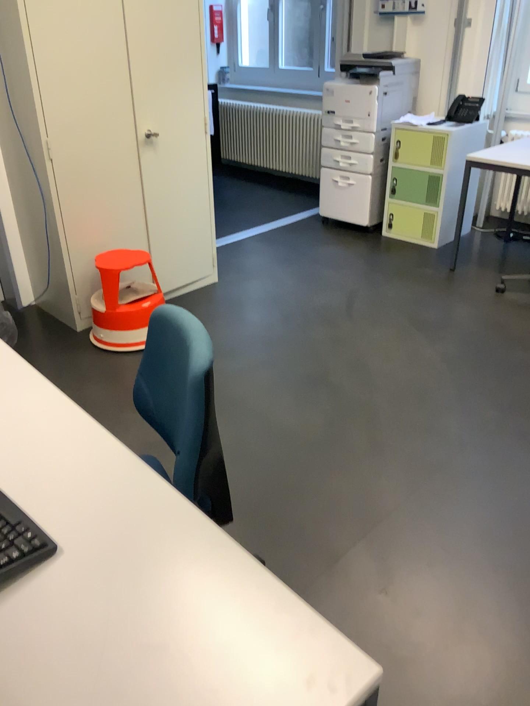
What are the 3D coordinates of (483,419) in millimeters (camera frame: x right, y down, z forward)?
(906, 306, 2438)

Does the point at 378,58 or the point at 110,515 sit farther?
the point at 378,58

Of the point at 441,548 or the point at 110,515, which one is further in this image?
the point at 441,548

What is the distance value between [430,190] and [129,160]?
2.21 meters

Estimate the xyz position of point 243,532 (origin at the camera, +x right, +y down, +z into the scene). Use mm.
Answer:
(-69, 621, 1957)

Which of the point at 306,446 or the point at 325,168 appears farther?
the point at 325,168

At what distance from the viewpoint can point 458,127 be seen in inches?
155

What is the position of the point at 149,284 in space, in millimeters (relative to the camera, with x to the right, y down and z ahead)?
(-627, -335, 3219)

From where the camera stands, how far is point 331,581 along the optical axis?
1.75m

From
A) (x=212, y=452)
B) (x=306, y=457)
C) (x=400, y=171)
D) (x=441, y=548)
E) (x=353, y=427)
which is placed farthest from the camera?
(x=400, y=171)

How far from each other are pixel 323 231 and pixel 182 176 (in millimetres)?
1519

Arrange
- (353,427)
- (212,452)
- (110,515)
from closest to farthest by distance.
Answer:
(110,515) < (212,452) < (353,427)

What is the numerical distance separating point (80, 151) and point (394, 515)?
2.22 m

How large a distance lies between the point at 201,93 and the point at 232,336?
140cm

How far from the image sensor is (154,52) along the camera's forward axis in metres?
2.95

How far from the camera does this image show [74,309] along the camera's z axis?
124 inches

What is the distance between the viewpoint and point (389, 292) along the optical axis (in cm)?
357

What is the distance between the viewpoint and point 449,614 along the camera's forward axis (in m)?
1.64

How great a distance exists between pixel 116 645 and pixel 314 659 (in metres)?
0.27

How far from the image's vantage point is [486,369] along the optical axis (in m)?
2.78

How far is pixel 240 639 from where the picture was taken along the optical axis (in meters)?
0.80

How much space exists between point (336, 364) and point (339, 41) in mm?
2885

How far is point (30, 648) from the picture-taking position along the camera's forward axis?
80 cm
